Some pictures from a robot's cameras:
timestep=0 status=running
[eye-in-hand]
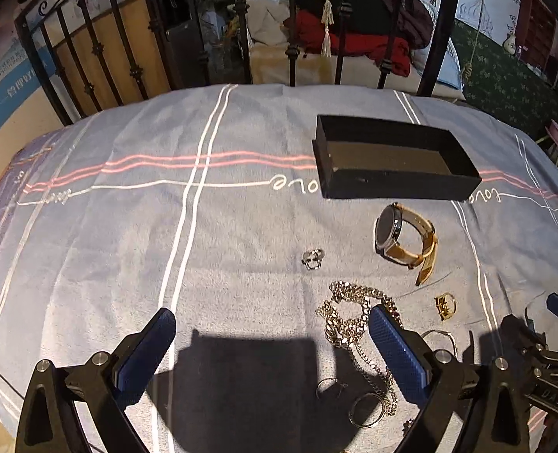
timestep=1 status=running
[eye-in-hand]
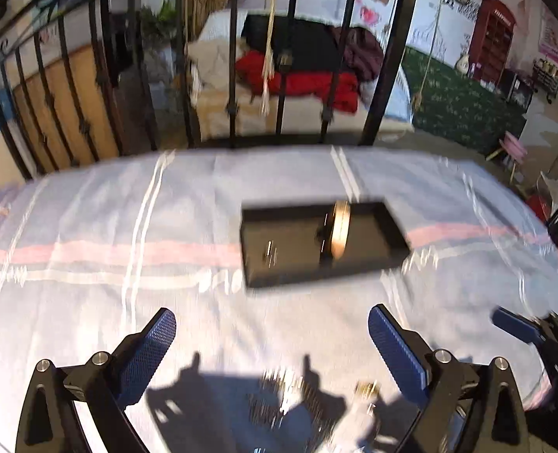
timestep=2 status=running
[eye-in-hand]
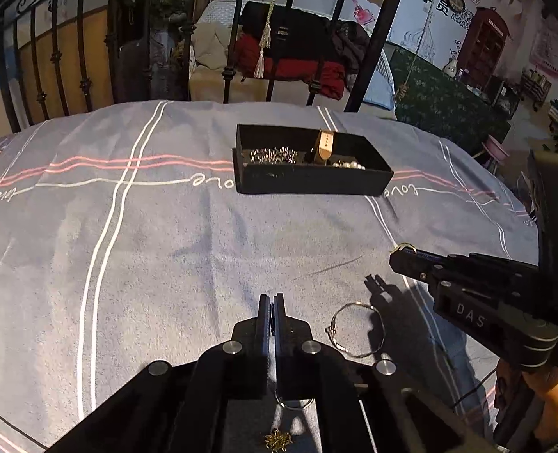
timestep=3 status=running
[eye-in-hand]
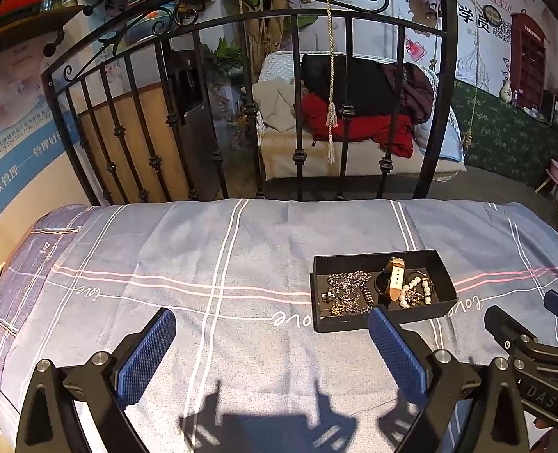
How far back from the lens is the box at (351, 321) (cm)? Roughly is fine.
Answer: 26cm
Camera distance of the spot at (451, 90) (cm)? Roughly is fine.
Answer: 37cm
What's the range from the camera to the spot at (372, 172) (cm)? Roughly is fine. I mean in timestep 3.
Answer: 107cm
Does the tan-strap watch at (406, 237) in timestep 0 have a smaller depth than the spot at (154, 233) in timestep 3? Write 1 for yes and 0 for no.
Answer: 1
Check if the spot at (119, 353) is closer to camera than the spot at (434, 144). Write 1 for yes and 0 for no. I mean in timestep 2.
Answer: 1
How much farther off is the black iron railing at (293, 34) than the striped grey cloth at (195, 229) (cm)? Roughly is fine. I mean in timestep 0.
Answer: 65cm
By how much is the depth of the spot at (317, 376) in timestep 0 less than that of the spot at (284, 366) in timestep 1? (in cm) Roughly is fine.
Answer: 5cm
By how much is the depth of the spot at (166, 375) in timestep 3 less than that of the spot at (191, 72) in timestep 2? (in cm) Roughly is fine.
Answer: 70cm
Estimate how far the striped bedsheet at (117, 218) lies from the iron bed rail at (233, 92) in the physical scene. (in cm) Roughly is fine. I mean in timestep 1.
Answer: 38cm
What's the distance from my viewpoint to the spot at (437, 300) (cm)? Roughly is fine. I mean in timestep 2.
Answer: 11cm
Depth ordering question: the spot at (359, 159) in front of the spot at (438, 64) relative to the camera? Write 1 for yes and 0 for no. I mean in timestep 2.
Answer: 1
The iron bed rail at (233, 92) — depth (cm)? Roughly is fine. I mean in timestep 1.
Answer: 48cm
